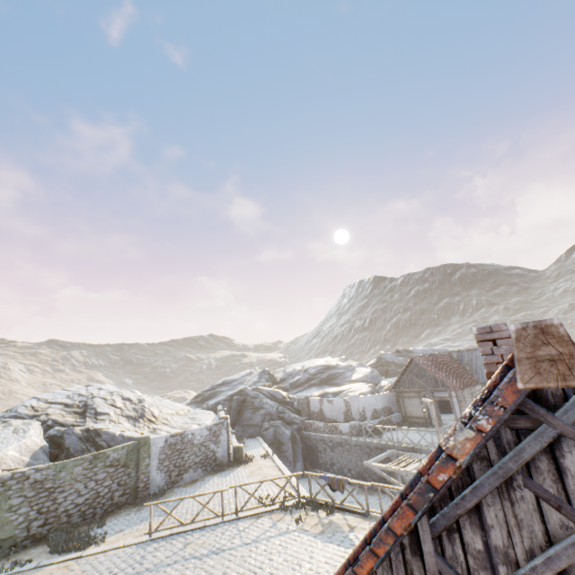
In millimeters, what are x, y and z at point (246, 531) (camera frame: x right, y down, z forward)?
(-1634, 9750, 11492)

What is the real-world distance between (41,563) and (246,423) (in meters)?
19.9

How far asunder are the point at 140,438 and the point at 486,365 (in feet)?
59.0

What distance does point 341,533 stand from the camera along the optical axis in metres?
10.6

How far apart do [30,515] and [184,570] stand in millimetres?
8399

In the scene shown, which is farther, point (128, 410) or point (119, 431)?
point (128, 410)

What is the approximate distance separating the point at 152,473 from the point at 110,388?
15.2m

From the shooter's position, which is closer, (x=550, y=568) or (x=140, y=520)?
(x=550, y=568)

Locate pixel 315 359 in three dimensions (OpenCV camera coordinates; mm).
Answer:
(4623, 11816, 46969)

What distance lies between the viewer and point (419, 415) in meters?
25.7

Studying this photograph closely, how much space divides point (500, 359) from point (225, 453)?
20.2 meters

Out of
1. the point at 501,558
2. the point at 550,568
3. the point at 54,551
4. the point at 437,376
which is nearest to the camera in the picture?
the point at 550,568

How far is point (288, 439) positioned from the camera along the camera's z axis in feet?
89.2

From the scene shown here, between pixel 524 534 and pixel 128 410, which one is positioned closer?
pixel 524 534

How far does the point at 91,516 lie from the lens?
14062 millimetres

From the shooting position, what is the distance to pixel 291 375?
42938 millimetres

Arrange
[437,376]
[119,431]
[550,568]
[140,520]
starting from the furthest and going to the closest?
[437,376] → [119,431] → [140,520] → [550,568]

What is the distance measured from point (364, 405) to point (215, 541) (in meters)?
17.6

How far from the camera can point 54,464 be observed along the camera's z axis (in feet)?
44.6

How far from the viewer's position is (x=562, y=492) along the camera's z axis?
1.79m

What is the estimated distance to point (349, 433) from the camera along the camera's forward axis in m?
24.4

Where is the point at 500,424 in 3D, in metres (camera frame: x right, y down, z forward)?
(1.48, 0.95, 1.99)

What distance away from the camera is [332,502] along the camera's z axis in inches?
500
